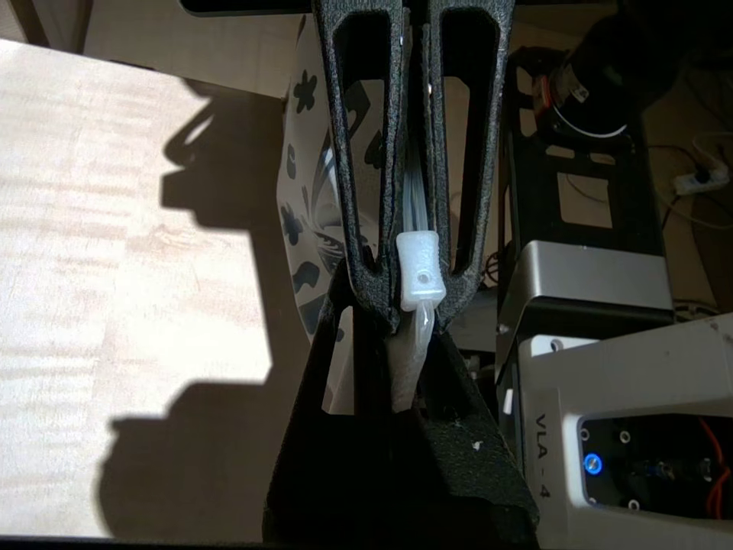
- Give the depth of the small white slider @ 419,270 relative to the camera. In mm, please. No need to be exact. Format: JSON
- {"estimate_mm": 81}
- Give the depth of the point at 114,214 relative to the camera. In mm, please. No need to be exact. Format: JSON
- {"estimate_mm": 208}
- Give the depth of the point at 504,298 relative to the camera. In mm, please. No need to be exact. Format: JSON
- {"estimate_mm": 466}
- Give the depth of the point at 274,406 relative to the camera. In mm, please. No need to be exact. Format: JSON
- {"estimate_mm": 205}
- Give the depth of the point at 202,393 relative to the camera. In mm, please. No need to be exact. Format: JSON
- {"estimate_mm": 197}
